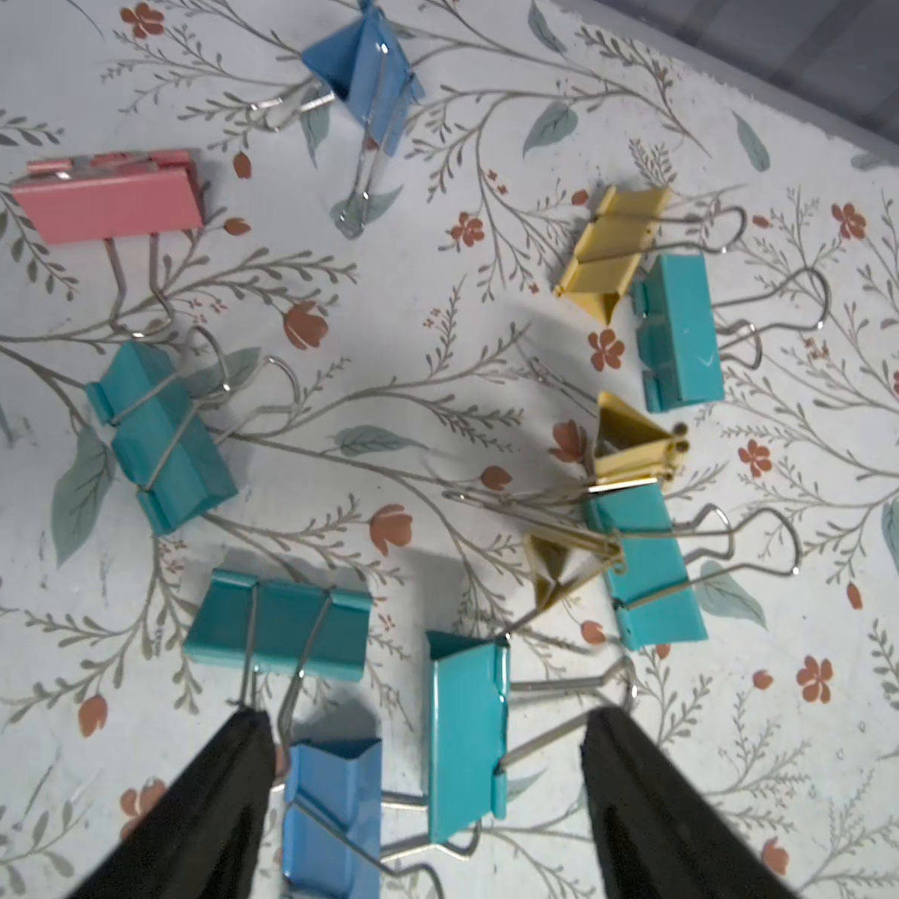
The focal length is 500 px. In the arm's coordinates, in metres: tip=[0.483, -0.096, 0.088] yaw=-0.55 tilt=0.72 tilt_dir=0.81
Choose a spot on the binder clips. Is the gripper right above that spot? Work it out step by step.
Binder clips: pixel (170, 436)
Spot straight below the gripper: (379, 668)
Gap right in the picture ≈ -0.064 m
Gap up in the picture ≈ 0.064 m
Picture right, in the arm's axes = (cos(yaw), sin(yaw)) = (cos(-0.55), sin(-0.55)) = (0.853, -0.523)
Picture up, in the arm's axes = (-sin(yaw), cos(yaw)) = (0.523, 0.853)
Move = gap right * picture right + gap up * picture up = -0.064 * (0.853, -0.523) + 0.064 * (0.523, 0.853) = (-0.021, 0.088) m
Target = tip + move = (0.483, -0.096) + (-0.021, 0.088) = (0.462, -0.008) m
Distance to move = sqrt((-0.021)^2 + 0.088^2) = 0.090 m
Lined up (within 0.02 m)? 0.090 >= 0.02, so no
